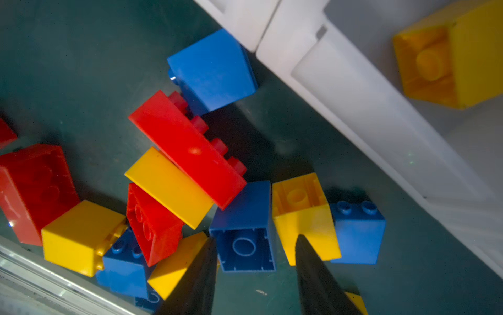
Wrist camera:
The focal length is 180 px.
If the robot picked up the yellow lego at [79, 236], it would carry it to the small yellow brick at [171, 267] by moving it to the right in the frame.
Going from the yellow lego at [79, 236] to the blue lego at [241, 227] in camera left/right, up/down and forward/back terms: 119mm right, 21mm up and 33mm back.
